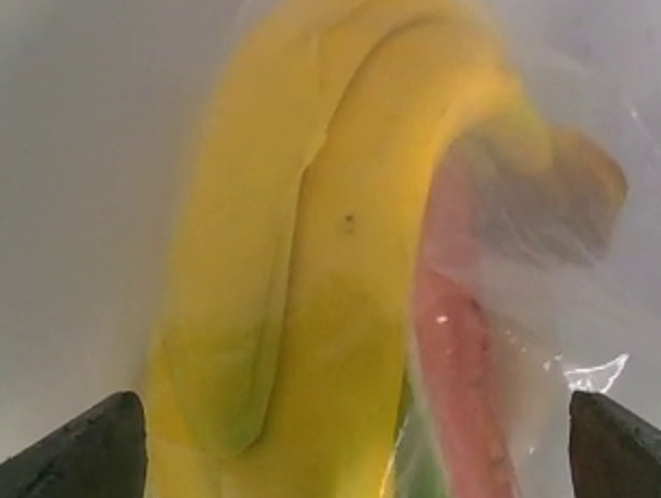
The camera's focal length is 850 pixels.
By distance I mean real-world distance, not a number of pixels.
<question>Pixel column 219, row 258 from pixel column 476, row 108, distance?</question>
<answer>Close to 6.5 cm.</answer>
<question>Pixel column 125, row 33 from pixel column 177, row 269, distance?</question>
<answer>Close to 7.5 cm.</answer>
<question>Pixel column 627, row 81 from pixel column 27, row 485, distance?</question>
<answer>Close to 30.4 cm.</answer>
